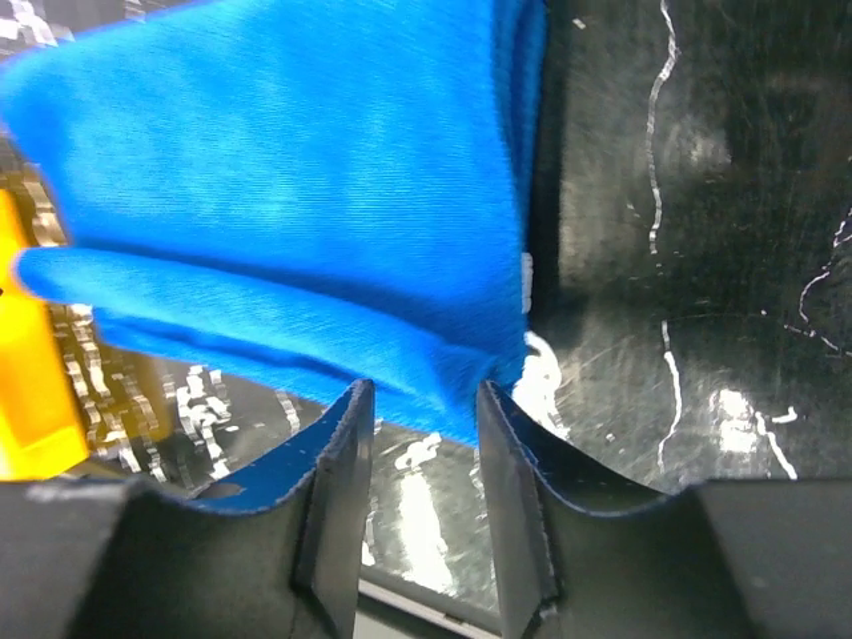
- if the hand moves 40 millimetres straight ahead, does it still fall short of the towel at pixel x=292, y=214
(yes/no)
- yes
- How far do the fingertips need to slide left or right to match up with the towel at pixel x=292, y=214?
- left: 0.053 metres
